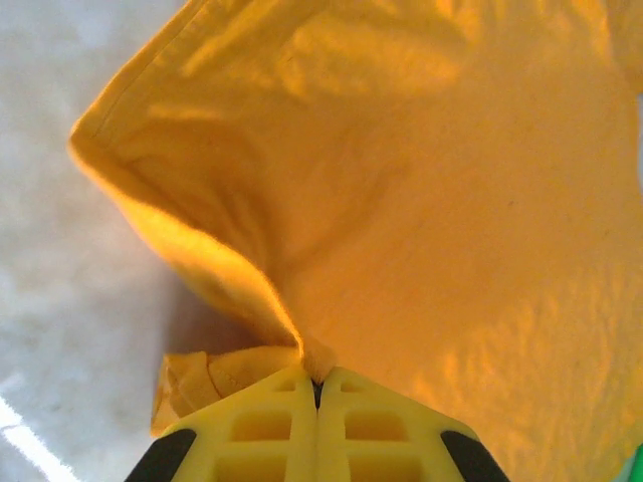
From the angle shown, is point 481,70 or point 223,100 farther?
point 481,70

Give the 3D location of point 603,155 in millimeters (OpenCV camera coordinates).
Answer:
(274, -85, 371)

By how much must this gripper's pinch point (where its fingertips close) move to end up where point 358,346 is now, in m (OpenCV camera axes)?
(0.027, 0.032, 0.162)

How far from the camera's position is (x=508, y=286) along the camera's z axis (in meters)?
0.326

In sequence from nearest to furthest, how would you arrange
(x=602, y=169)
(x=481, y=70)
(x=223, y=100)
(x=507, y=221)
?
1. (x=223, y=100)
2. (x=481, y=70)
3. (x=507, y=221)
4. (x=602, y=169)

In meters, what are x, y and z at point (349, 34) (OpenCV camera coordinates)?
(0.019, -0.118, 0.221)

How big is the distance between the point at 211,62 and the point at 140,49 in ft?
0.103

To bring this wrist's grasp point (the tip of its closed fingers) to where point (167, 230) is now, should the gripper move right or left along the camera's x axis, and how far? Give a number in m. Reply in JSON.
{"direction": "left", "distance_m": 0.067}

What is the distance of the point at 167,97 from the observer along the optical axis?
0.594ft

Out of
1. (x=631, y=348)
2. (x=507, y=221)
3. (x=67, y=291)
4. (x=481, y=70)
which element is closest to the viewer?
(x=67, y=291)

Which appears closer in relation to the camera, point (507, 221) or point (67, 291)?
point (67, 291)

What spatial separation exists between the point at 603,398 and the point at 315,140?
1.493 feet

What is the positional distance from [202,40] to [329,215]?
0.110 metres

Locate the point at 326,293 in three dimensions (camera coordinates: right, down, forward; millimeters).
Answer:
(7, 29, 237)

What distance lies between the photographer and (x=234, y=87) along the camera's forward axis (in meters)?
0.196

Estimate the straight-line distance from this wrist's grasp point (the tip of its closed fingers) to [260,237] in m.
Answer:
0.127

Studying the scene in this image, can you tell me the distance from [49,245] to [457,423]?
174mm

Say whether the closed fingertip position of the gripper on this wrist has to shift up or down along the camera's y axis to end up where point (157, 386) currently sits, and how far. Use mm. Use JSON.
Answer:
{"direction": "down", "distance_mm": 37}

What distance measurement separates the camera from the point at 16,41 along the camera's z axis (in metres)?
0.154

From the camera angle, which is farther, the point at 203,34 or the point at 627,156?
the point at 627,156

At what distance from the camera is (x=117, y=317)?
0.606 feet

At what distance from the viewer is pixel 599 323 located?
1.353 ft

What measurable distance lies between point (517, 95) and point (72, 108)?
296 millimetres

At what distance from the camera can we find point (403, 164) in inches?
9.97

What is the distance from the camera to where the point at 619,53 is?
359mm

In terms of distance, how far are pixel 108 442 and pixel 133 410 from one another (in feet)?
0.060

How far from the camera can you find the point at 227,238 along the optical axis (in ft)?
0.660
